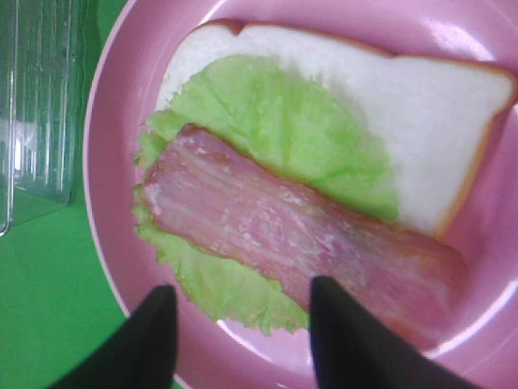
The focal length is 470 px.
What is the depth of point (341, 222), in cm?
16.7
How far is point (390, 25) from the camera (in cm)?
17.2
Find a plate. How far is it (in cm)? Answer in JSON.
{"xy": [254, 379], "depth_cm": 21.1}
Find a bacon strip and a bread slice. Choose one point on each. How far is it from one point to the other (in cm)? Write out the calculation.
Bacon strip: at (206, 194), depth ≈ 19.4 cm
Bread slice: at (432, 107), depth ≈ 15.2 cm
Difference in the image plane ≈ 8.0 cm
Depth difference = 19.4 - 15.2 = 4.2 cm
Straight-line distance = √(difference in the image plane² + depth difference²) = √(8.0² + 4.2²) = 9.0 cm
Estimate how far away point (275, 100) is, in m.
0.175
